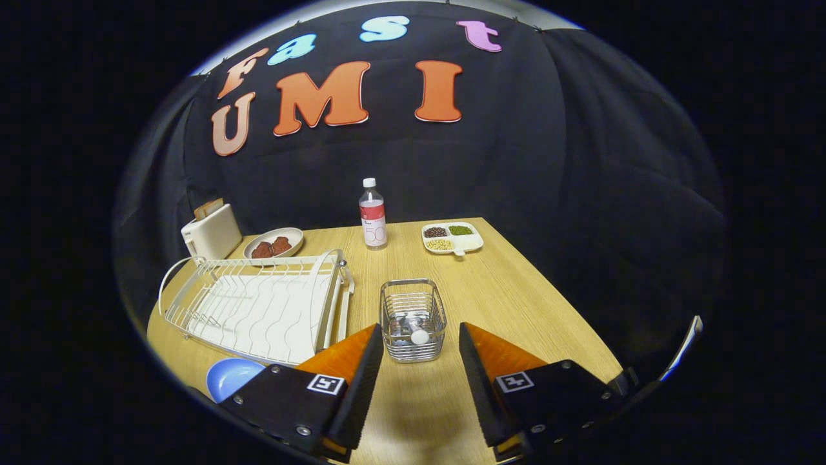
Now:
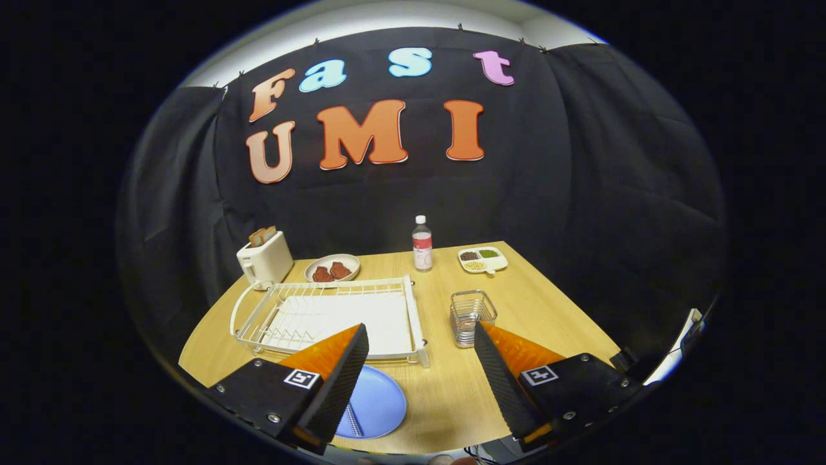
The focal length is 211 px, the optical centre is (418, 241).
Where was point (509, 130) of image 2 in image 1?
[492, 92]
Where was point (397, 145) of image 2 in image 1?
[356, 105]
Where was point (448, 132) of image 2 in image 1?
[418, 92]
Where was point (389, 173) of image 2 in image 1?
[347, 137]
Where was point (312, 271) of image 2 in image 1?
[253, 247]
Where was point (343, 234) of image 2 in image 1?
[296, 207]
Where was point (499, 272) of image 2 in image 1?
[470, 254]
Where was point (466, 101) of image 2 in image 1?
[442, 62]
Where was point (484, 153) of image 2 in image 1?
[461, 115]
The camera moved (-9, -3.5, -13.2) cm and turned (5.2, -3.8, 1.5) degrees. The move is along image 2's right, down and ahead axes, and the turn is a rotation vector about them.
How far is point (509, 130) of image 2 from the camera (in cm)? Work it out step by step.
Same point in image 1: (492, 92)
Lens distortion: too large to triangulate
Estimated depth: about 70.0 cm
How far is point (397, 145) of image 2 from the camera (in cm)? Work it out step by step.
Same point in image 1: (356, 105)
Lens distortion: too large to triangulate
Estimated depth: about 70.3 cm
